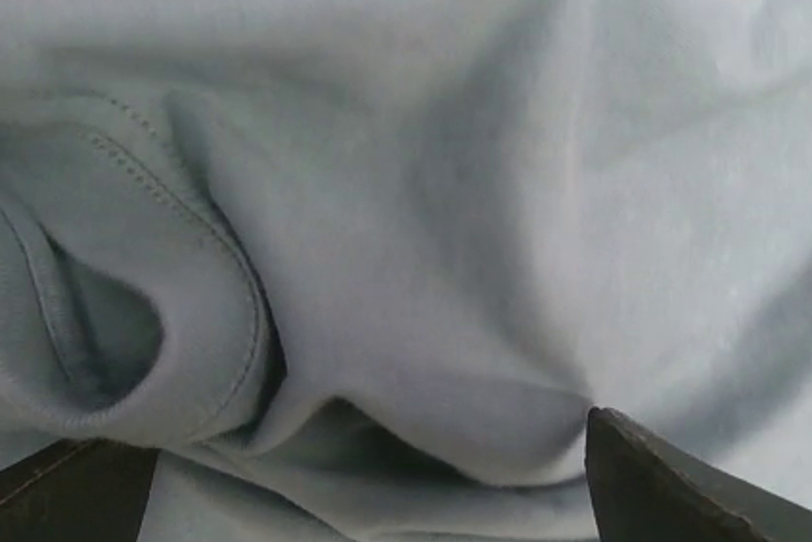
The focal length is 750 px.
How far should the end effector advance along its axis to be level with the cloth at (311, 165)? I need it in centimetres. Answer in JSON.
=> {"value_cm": 2.5}
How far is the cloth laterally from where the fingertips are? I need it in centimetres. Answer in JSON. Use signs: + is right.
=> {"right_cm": -0.9}
